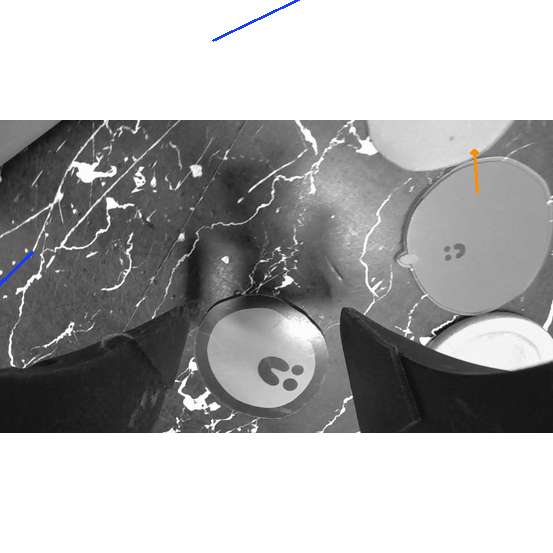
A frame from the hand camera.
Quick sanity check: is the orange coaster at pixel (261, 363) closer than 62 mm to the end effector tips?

yes

